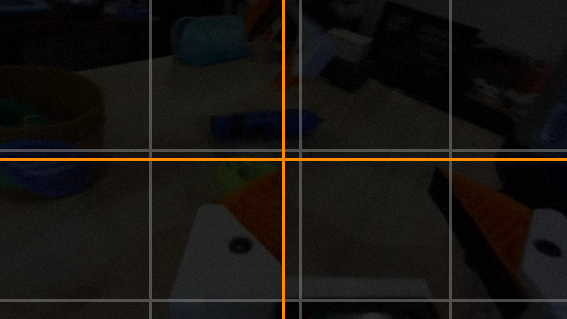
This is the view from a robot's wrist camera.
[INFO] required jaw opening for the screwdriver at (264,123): 4.5 centimeters
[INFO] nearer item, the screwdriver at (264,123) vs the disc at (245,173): The disc
